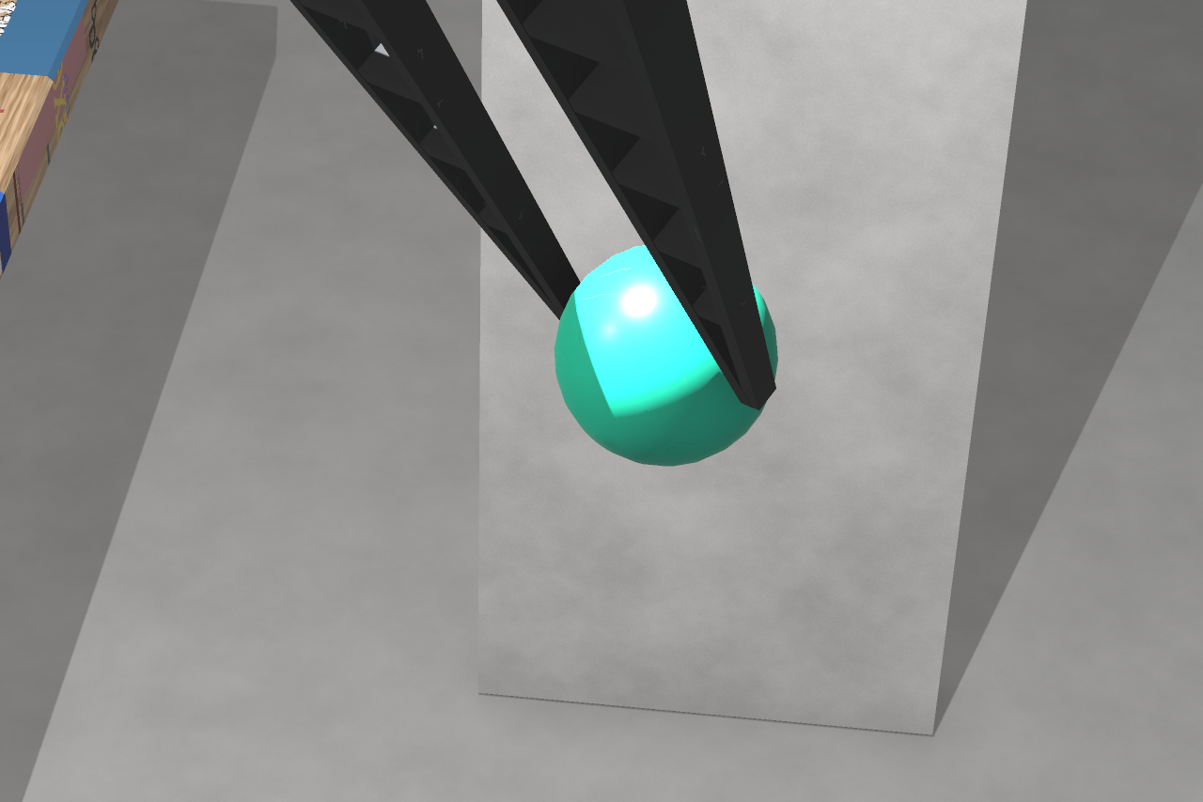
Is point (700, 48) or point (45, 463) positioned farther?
point (45, 463)

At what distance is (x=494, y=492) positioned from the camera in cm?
169.6

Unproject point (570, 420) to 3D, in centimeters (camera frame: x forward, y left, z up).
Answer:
(166.1, 1.6, -1.0)

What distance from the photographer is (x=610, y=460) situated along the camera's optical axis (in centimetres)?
167.5

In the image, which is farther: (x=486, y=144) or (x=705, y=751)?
(x=705, y=751)

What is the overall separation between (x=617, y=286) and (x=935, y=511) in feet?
3.70

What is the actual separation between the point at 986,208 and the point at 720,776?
1.230ft

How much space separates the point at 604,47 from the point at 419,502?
4.769ft

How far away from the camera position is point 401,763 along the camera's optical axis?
174.9 cm

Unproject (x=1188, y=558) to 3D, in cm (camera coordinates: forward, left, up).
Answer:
(190.0, -34.5, -9.3)

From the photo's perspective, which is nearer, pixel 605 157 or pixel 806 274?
pixel 605 157

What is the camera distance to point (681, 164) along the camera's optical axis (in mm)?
492

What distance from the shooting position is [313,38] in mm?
2319

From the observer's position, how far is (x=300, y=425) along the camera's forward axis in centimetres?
197.3

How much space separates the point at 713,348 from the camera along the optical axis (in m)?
0.55

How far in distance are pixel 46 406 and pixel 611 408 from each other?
146.1 cm

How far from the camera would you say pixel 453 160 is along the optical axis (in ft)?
1.82

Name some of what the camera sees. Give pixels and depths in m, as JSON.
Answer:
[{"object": "ball", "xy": [647, 367], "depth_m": 0.556}]
